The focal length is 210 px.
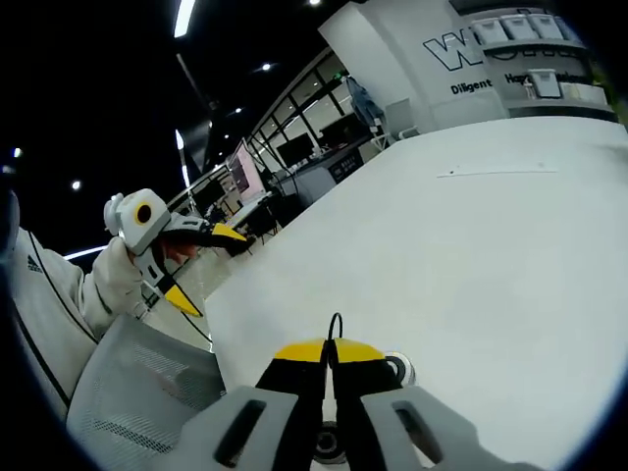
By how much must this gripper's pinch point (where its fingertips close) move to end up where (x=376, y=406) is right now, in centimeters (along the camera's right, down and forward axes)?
(1.2, -1.2, -8.0)

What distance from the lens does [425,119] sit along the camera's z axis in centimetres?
177.2

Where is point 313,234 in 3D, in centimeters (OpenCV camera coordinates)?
(-2.6, -1.6, 50.6)

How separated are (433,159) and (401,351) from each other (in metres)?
0.55

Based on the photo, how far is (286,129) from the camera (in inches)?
177.79

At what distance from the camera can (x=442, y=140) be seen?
2.061ft

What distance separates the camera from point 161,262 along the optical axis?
0.22 meters

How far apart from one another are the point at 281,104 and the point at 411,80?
11.237 ft

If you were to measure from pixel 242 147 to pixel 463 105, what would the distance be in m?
1.06

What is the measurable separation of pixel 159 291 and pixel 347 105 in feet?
13.04

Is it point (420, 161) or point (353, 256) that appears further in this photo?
point (420, 161)

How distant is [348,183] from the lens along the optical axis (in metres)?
0.73

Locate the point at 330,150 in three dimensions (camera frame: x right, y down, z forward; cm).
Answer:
(8.0, -118.8, 255.9)

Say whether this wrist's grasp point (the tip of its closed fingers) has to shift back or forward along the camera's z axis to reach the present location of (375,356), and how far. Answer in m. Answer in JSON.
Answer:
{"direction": "back", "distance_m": 0.044}

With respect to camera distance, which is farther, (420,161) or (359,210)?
(420,161)

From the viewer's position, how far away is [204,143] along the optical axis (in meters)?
0.61

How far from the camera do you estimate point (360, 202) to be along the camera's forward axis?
51.9 cm

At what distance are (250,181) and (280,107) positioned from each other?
448.0 cm

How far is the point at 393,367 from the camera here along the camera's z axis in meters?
0.14

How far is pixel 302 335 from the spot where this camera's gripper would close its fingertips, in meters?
0.14

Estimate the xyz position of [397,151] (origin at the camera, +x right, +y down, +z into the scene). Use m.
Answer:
(0.318, -0.385, 0.798)

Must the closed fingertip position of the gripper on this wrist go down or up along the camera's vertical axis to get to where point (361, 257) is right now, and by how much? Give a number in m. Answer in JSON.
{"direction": "up", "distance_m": 0.035}

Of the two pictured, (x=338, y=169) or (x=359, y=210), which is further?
(x=338, y=169)

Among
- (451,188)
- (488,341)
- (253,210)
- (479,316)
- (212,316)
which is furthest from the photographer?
(253,210)

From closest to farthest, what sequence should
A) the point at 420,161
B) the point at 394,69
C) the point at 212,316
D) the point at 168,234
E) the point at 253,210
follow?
the point at 168,234 → the point at 212,316 → the point at 420,161 → the point at 253,210 → the point at 394,69

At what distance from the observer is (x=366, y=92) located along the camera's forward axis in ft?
6.46

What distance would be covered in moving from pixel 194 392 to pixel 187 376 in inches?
1.25
